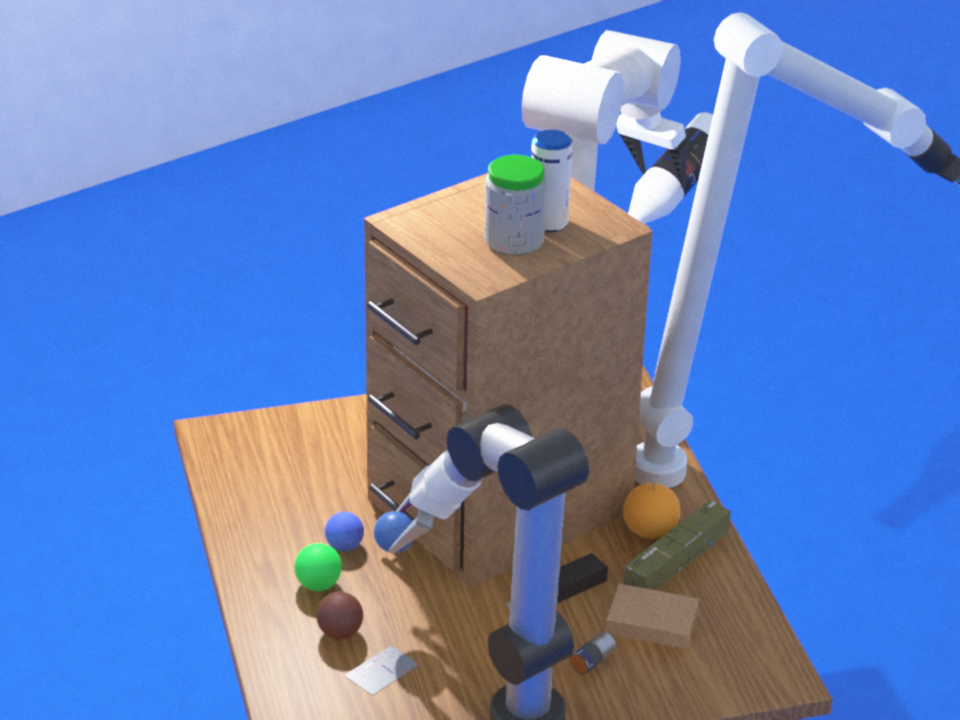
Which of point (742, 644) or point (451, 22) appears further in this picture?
point (451, 22)

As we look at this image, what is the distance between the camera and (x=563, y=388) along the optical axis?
10.220 feet

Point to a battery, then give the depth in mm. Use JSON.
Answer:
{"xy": [592, 653], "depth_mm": 3045}

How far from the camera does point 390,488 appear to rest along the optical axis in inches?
128.61

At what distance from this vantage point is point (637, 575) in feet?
10.399

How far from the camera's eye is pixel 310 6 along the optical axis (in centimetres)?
556.1

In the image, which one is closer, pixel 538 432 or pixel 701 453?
pixel 538 432

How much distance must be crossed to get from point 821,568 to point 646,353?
0.770 meters

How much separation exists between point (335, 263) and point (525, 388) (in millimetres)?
2134

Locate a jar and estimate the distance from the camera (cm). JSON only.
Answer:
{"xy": [515, 205], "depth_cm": 296.6}

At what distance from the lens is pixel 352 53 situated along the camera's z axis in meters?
5.715

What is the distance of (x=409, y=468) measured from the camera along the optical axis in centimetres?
319.9

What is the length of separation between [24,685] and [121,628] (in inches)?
8.47

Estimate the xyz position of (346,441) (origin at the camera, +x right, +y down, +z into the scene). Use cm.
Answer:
(-20.5, 12.5, 347.9)

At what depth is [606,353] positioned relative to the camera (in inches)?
123.51

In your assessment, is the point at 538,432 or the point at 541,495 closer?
the point at 541,495

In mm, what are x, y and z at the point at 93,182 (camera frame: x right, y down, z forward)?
(-924, -424, 5410)

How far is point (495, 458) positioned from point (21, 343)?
2.295m

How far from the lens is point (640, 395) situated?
127.14 inches
